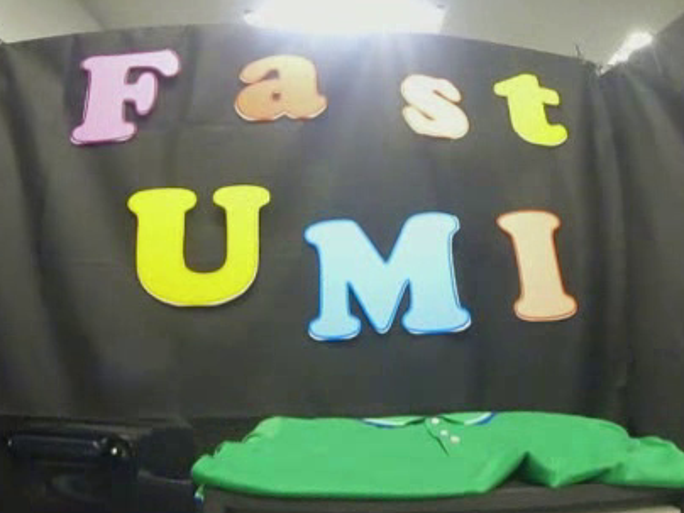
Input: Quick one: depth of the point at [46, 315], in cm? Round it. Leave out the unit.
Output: 107
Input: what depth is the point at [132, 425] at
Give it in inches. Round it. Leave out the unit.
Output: 24
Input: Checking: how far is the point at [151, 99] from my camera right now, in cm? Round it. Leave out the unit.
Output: 130
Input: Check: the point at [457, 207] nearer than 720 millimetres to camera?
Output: no
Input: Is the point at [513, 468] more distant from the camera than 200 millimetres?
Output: yes
